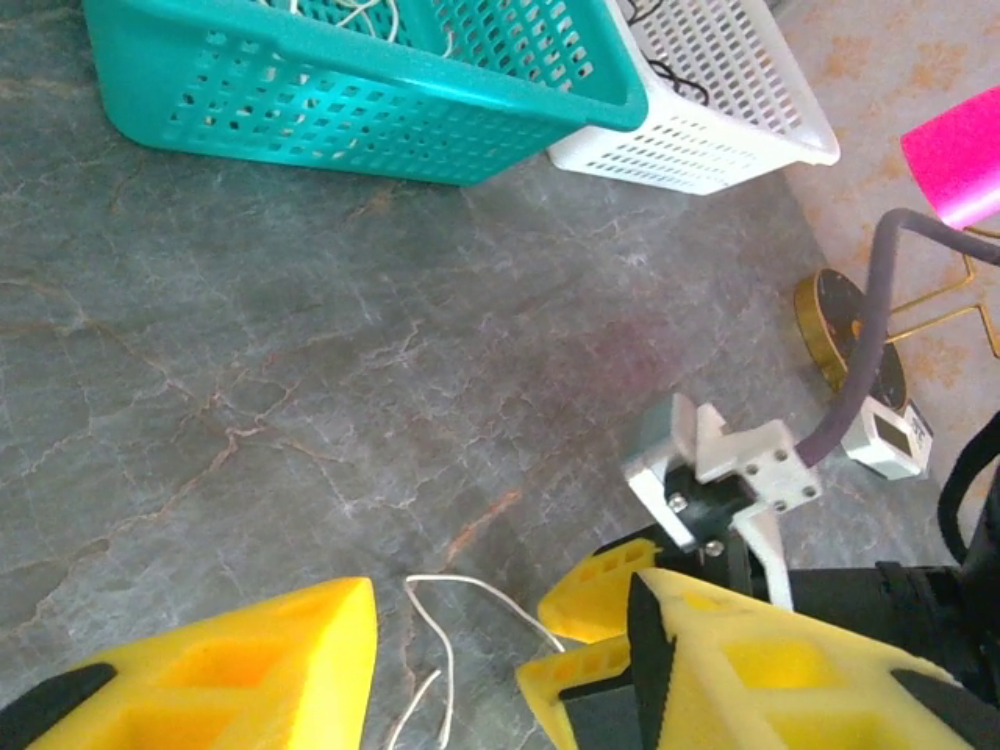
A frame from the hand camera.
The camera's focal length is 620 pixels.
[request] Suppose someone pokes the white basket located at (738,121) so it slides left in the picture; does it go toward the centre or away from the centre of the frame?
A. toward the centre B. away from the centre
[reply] A
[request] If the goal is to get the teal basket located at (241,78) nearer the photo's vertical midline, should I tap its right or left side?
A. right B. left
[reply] B
